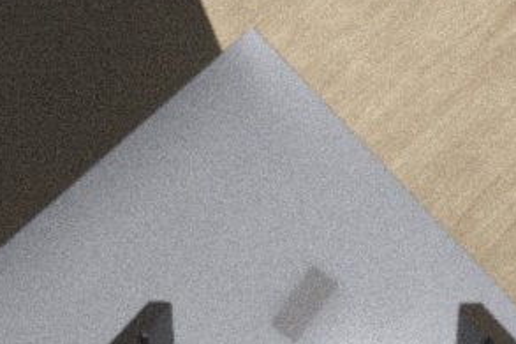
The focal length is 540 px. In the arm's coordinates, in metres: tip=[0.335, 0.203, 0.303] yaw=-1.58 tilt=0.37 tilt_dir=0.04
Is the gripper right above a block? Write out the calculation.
Block: at (303, 304)
Spot straight below the gripper: (321, 311)
Offset right in the picture ≈ -0.012 m
Offset up in the picture ≈ 0.006 m
Picture right, in the arm's axes = (cos(yaw), sin(yaw)) = (cos(-1.58), sin(-1.58)) = (-0.009, -1.000)
Picture up, in the arm's axes = (-sin(yaw), cos(yaw)) = (1.000, -0.009)
Move = offset right × picture right + offset up × picture up = -0.012 × (-0.009, -1.000) + 0.006 × (1.000, -0.009) = (0.006, 0.012) m
Goal = tip + move = (0.335, 0.203) + (0.006, 0.012) = (0.341, 0.215) m
Length of the move = √(0.006² + 0.012²) = 0.013 m
Lined up (within 0.02 m)? 0.013 < 0.02, so yes
